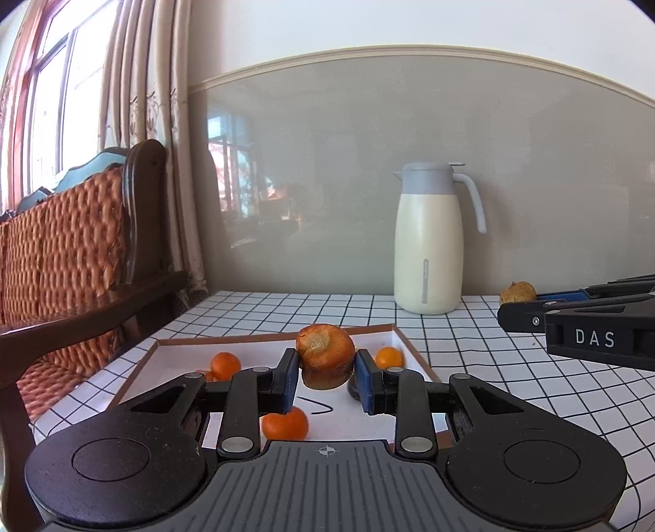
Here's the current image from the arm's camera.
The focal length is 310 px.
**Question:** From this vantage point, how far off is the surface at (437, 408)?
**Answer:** 92 millimeters

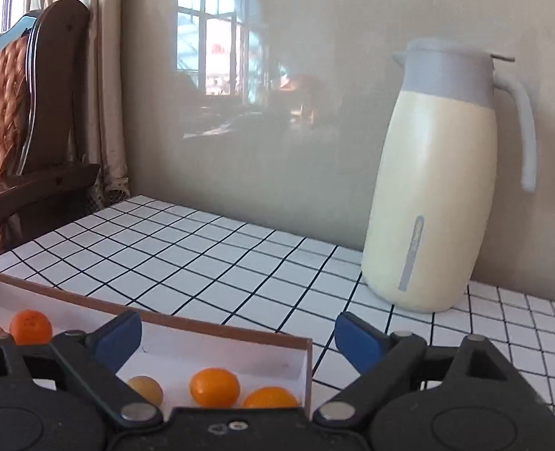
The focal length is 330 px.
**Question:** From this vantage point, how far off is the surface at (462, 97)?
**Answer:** 264 millimeters

